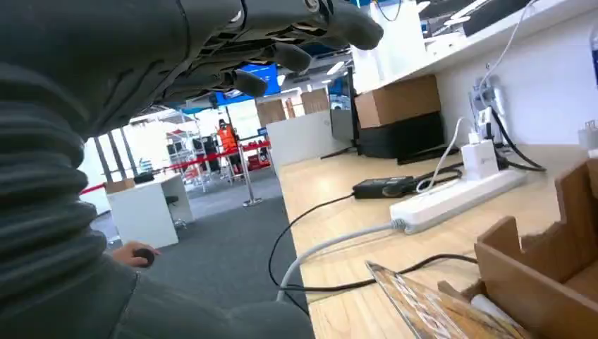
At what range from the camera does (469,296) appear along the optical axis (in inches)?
6.21

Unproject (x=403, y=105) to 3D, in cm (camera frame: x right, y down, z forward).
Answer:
(33.1, -20.6, 96.0)

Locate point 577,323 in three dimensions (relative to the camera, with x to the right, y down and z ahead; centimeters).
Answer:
(9.9, 5.4, 10.8)

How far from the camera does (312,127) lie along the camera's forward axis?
159.4cm

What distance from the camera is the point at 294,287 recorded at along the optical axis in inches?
13.07

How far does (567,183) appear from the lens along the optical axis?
156 millimetres

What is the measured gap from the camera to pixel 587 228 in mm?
157

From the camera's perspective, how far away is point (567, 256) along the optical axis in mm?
157

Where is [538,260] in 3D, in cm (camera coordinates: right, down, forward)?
(12.4, 4.6, 15.6)

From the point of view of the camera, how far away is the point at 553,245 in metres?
0.157

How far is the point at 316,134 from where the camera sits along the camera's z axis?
1.593 metres

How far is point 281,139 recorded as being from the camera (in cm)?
160.2
